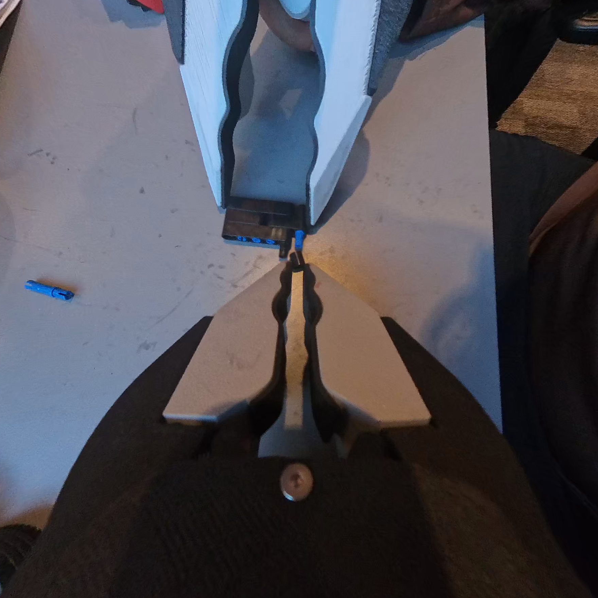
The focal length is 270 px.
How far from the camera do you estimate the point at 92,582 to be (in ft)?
0.133

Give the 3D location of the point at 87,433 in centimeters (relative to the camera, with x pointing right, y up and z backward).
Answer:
(-10.3, -6.5, -13.6)

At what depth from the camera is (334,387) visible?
72 mm

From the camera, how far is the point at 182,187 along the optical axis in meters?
0.164

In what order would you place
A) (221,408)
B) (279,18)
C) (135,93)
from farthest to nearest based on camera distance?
(135,93) > (279,18) > (221,408)

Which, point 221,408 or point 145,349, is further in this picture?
point 145,349

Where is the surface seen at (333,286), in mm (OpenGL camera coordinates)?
(14, 5, -111)

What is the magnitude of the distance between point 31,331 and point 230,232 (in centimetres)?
11.7

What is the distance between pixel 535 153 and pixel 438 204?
0.200 metres

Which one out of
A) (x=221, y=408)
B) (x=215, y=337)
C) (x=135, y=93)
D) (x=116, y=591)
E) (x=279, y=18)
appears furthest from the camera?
(x=135, y=93)

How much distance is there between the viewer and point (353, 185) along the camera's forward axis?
16.6cm

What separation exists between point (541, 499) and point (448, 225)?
0.221 m

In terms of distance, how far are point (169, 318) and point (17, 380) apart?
0.261ft

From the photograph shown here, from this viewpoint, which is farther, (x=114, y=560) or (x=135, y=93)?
(x=135, y=93)

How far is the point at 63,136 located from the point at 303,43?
6.29 inches

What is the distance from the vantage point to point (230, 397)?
6.9 centimetres

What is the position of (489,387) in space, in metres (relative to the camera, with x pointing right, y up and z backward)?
(0.099, -0.046, -0.143)

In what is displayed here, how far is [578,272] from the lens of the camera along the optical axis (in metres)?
0.201

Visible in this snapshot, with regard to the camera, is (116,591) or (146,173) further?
(146,173)

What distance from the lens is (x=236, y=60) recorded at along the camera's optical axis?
12.2 centimetres

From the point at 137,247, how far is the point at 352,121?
132mm

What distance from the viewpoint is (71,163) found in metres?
0.166

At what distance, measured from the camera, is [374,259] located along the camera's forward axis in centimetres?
15.7
